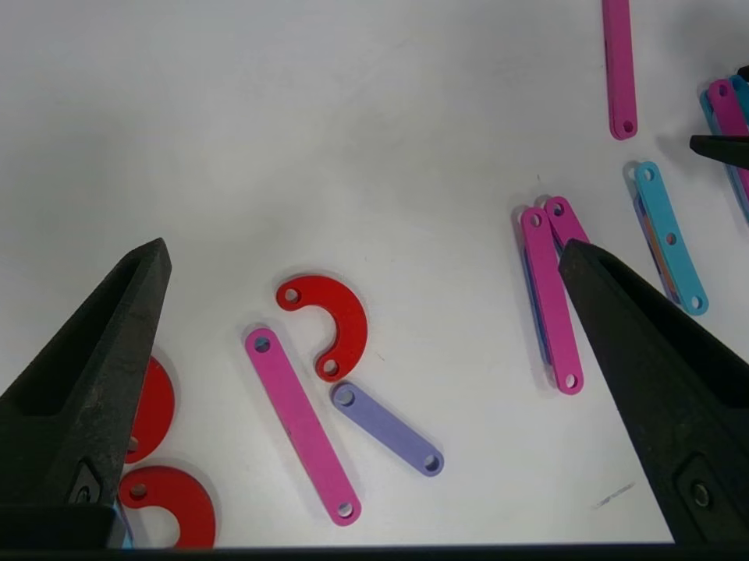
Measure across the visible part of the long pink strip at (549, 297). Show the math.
Actual size ≈ 13.0 cm
Endpoints: (530, 208), (571, 394)
Size in pixels = √((571 - 530)² + (394 - 208)²) = 190 px
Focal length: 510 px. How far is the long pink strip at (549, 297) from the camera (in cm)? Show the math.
Depth = focal length · actual size / size in pixels = 510 · 13.0 / 190 = 34.9 cm
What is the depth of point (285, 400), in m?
0.300
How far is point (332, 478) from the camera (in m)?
0.304
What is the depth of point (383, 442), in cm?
31.7
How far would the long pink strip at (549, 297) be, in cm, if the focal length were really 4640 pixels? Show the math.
Depth = focal length · actual size / size in pixels = 4640 · 13.0 / 190 = 317.5 cm
